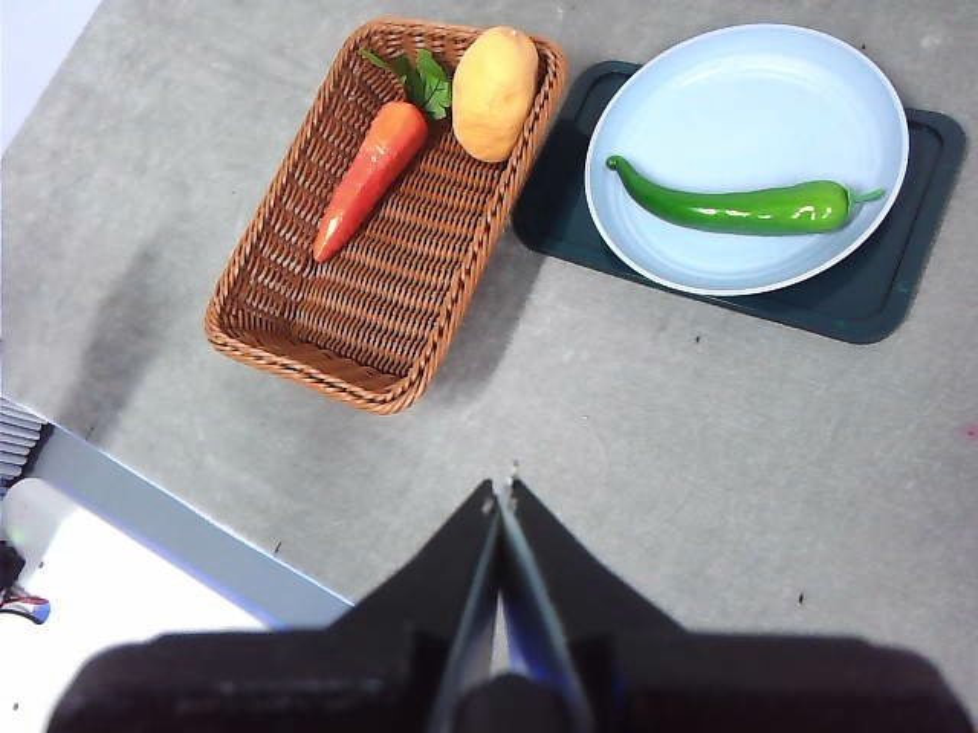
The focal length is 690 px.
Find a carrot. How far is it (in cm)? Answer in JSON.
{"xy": [399, 129], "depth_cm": 51.5}
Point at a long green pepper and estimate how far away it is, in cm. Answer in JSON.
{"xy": [810, 206], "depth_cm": 41.7}
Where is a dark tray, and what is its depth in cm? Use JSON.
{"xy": [853, 304], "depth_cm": 42.2}
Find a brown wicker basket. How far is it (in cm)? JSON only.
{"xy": [361, 324], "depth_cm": 51.3}
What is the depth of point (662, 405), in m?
0.45
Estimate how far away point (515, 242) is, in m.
0.51
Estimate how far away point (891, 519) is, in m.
0.39
